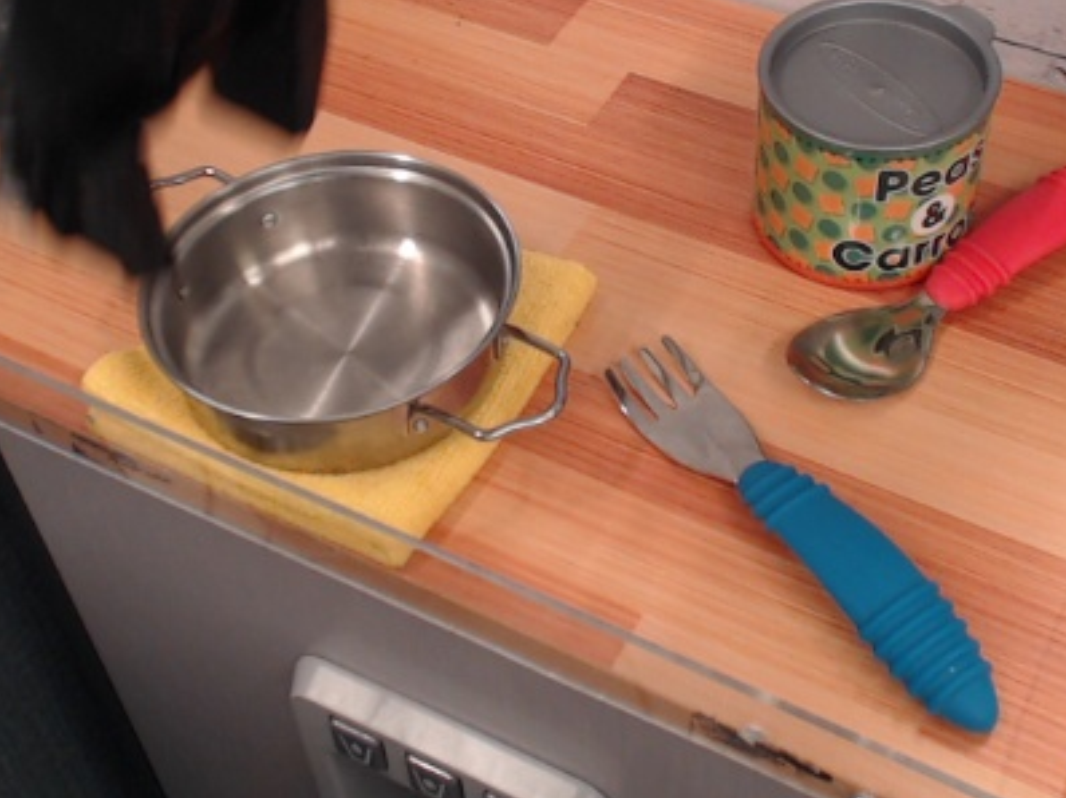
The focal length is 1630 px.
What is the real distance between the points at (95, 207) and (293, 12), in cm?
6.4
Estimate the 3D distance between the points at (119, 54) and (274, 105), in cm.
7.6
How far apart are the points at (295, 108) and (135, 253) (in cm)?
6.0
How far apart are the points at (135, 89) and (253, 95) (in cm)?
5.8
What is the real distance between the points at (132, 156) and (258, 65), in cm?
6.4
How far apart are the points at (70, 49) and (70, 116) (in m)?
0.013
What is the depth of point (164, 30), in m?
0.322
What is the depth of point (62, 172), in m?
0.323
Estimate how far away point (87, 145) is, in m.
0.320
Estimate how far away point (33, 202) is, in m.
0.318
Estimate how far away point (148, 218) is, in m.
0.343
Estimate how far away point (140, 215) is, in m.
0.339
